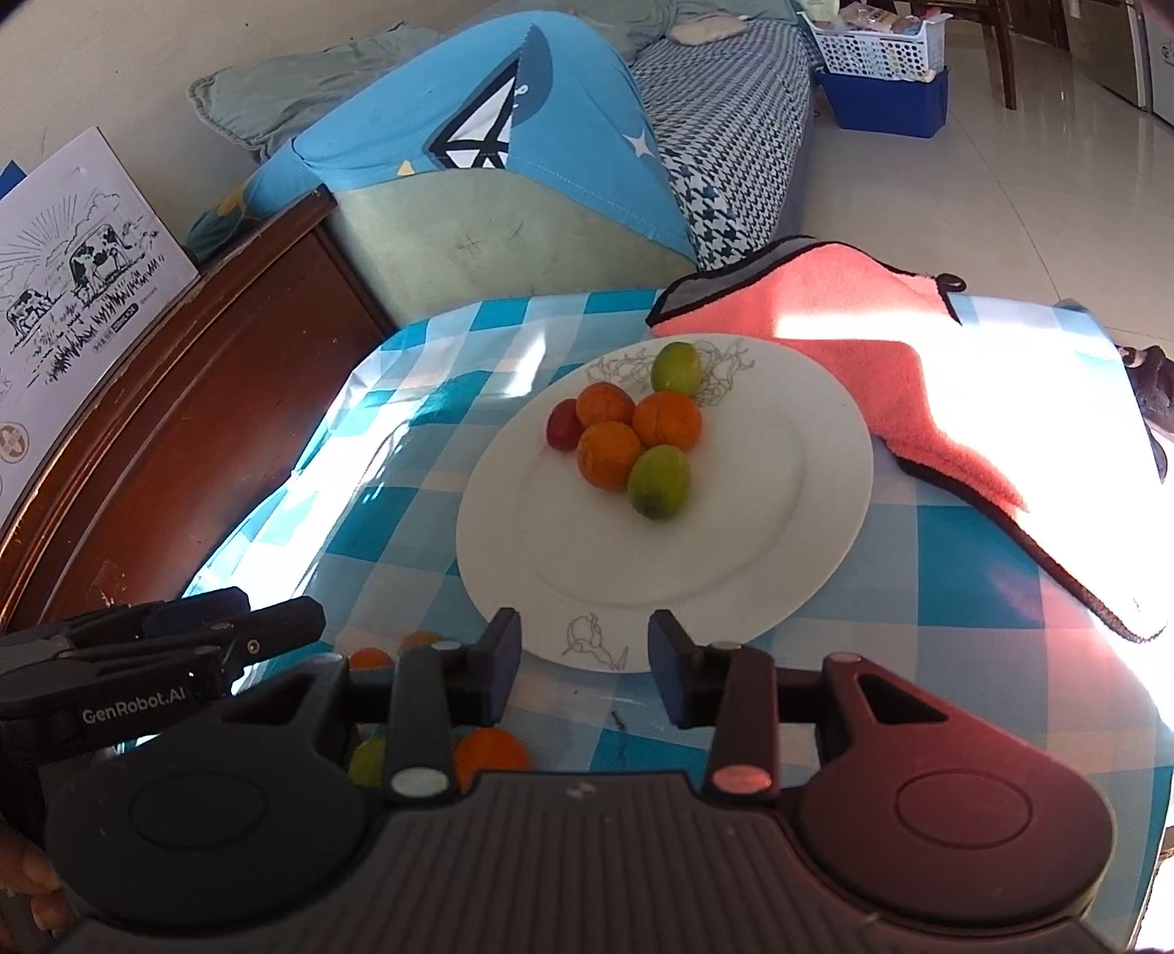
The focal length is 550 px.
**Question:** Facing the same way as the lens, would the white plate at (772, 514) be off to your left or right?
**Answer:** right

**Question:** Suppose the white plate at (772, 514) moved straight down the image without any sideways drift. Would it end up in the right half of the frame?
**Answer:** yes

